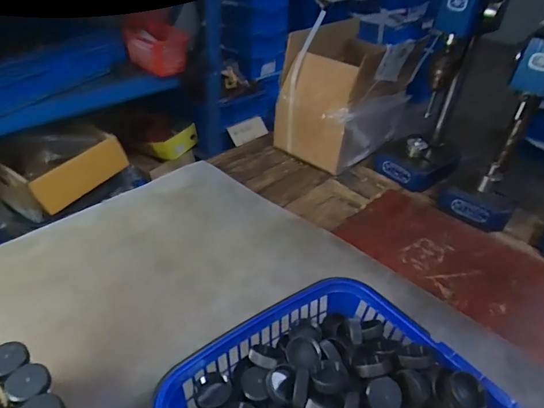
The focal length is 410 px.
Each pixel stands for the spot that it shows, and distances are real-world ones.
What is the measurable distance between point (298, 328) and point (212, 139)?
4.065ft

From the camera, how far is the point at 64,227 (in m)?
0.59

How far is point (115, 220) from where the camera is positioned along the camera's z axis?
60.4cm

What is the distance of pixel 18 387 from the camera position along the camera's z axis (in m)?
0.35

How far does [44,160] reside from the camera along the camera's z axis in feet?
3.80

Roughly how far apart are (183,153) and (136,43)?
47.7 centimetres

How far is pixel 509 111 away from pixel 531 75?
0.09 m

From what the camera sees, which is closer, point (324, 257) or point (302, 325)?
point (302, 325)

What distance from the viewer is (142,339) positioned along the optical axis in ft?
1.59

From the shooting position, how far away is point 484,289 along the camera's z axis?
58.6cm

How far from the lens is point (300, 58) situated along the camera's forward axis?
2.570ft

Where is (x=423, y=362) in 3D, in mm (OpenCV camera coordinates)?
(139, 146, 373)

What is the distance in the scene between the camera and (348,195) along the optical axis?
770 millimetres

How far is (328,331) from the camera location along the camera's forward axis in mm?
436

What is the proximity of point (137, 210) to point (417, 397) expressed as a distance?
46.0 cm

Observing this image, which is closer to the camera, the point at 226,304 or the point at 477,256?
the point at 226,304

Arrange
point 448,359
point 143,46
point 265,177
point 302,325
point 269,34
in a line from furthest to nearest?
point 269,34
point 143,46
point 265,177
point 302,325
point 448,359

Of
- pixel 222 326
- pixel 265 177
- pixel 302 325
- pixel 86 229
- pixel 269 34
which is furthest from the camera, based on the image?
pixel 269 34

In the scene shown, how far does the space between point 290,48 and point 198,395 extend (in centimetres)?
63.3

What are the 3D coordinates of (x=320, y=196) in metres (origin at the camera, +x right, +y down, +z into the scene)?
(0.092, -0.014, 0.772)

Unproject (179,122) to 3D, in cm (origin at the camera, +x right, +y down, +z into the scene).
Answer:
(-35.2, -31.3, 154.9)

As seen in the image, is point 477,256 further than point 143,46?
No

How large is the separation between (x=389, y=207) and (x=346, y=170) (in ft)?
0.51
